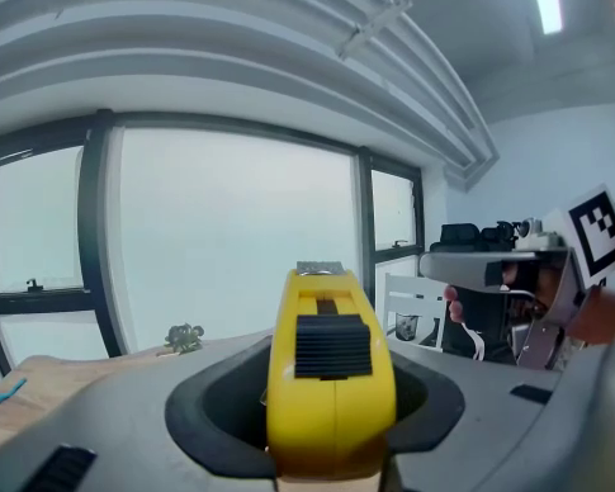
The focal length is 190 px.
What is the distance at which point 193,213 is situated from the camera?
0.890 metres

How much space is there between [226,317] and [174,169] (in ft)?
2.760

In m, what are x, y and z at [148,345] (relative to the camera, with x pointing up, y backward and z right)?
(-0.524, -0.771, -0.837)

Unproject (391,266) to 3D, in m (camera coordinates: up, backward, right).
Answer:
(-0.192, -1.657, 0.766)

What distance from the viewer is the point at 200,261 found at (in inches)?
36.16

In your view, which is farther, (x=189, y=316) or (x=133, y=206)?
(x=189, y=316)

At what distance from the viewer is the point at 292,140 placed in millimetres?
1128

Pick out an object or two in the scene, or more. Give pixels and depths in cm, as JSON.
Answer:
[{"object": "tape measure", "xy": [330, 368], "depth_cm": 6.2}]

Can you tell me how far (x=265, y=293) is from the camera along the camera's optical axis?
110.9 centimetres

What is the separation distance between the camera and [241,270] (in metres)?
1.033

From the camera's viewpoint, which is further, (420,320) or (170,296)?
(420,320)

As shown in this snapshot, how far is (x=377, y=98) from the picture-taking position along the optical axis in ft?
3.447

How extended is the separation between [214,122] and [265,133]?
11.67 inches

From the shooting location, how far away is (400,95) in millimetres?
994

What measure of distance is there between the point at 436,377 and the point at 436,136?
216.6cm

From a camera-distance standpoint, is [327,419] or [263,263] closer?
[327,419]

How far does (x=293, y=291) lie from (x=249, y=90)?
965 mm

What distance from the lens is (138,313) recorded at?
2.474ft
